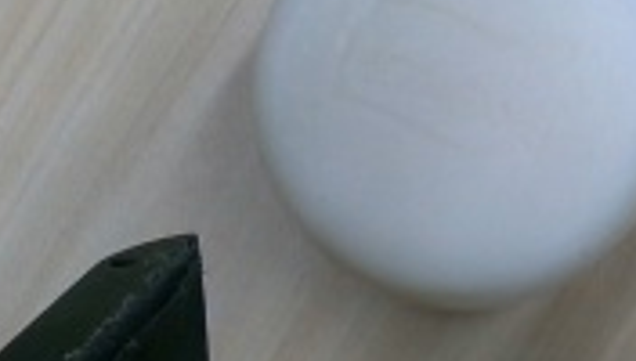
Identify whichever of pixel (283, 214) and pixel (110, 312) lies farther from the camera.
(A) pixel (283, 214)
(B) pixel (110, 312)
A
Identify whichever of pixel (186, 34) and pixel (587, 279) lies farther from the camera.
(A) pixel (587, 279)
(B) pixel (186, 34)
B
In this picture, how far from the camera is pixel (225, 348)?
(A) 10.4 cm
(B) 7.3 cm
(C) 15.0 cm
C
